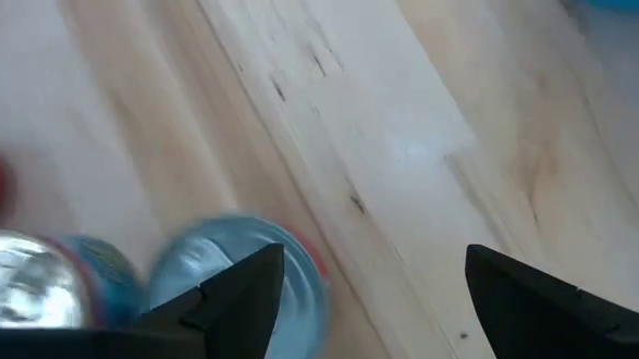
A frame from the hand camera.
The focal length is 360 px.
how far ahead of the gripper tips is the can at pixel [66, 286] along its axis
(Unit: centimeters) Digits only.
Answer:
3.5
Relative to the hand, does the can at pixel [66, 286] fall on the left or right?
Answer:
left
